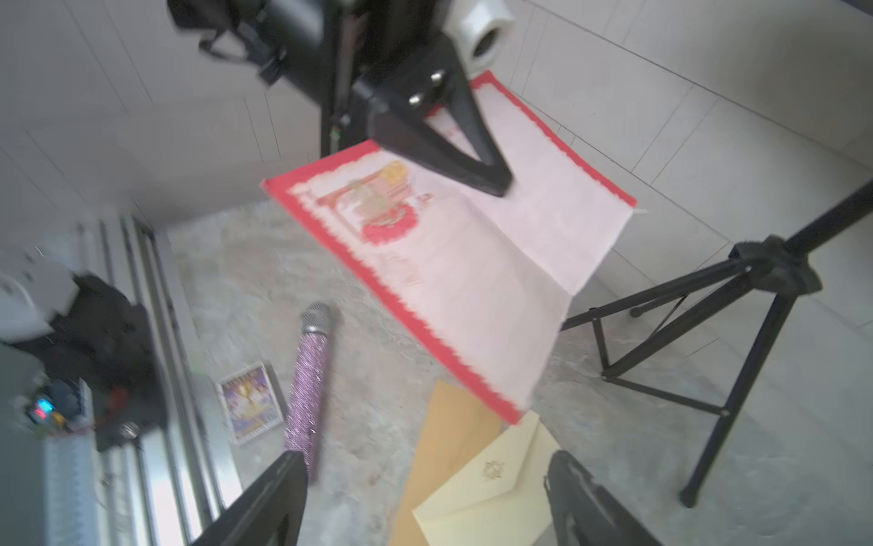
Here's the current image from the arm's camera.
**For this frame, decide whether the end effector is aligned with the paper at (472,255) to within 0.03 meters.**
nope

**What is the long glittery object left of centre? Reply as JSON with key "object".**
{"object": "microphone"}

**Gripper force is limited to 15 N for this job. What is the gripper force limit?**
The gripper force limit is 15 N.

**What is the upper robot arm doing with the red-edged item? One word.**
Lifting

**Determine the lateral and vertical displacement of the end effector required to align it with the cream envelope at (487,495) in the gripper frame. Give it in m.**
right 0.083 meters and down 0.317 meters

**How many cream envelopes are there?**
There is one cream envelope.

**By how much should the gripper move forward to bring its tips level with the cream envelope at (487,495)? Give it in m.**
0.185 meters

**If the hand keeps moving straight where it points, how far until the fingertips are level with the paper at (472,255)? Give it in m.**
0.073 meters

